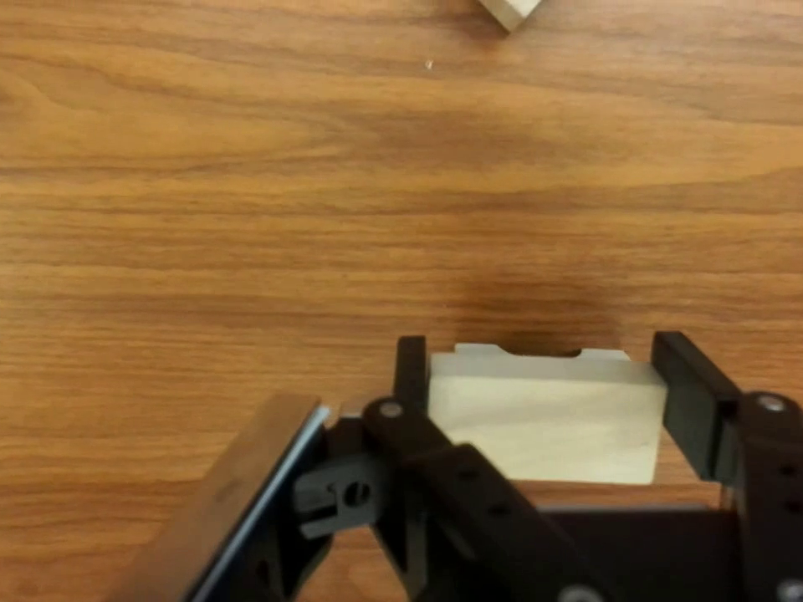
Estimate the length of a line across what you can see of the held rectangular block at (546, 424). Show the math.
Real span ~ 3.4 cm
Endpoints: (544, 479), (549, 356)
Apparent span = sqrt((549 - 544)**2 + (479 - 356)**2) = 123 px
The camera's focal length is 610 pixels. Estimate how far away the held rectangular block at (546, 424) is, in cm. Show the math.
Depth = focal length * real span / apparent span = 610 * 3.4 / 123 = 16.9 cm
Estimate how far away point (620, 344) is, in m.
0.230
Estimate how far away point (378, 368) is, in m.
0.233
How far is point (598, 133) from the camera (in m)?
0.209
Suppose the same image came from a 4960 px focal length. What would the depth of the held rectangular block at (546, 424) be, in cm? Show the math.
Depth = focal length * real span / apparent span = 4960 * 3.4 / 123 = 137.1 cm
